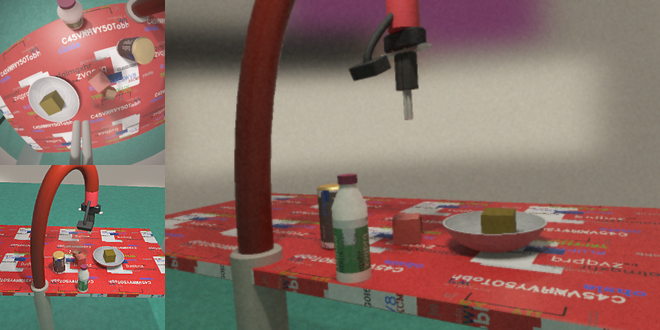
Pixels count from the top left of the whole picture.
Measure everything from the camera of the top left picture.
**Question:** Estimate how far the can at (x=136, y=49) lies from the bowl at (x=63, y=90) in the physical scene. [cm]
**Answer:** 27.2 cm.

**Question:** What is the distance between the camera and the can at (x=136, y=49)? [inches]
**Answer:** 7.1 in.

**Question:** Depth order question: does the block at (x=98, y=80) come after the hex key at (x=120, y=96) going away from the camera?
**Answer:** No.

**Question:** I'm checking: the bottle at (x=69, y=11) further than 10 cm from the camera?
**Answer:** Yes.

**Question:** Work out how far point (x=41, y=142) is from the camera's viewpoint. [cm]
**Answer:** 48.9 cm.

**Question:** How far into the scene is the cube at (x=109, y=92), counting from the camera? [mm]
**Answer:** 314 mm.

